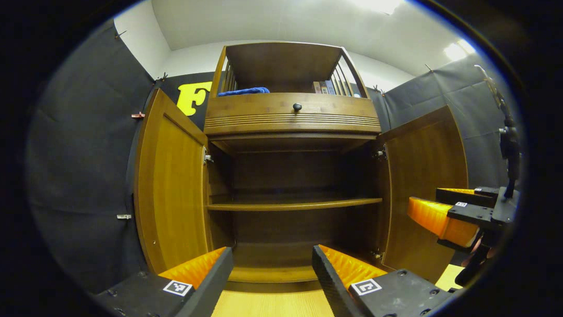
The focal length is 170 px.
Input: Estimate the distance from the camera to the spot at x=147, y=84. Reply in plain English.
Output: It's roughly 33.1 in from the lens.
Input: Find the depth of the spot at x=232, y=97. Reply in plain English.
Output: The spot at x=232, y=97 sits about 20.3 in away.
Input: How far into the scene is the spot at x=281, y=80, counting from the camera? Reply in plain English.
Output: Looks like 37.2 in.
Input: Is it the spot at x=395, y=216 or the spot at x=185, y=235 that's closer to the camera? Reply in plain English.
Output: The spot at x=185, y=235, I think.
